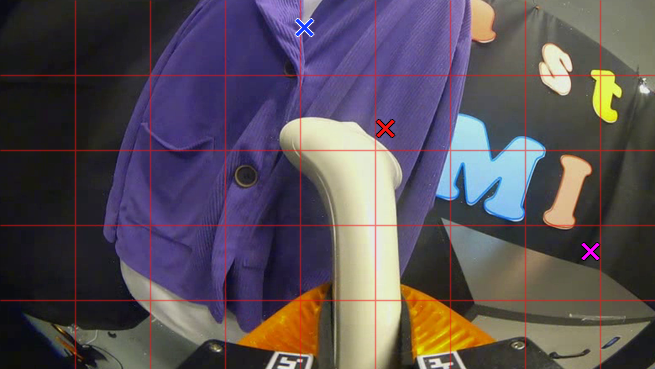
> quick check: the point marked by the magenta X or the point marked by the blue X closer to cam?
the point marked by the blue X
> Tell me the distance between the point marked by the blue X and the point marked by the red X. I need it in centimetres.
14.4 centimetres
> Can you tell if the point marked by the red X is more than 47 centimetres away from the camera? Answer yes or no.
no
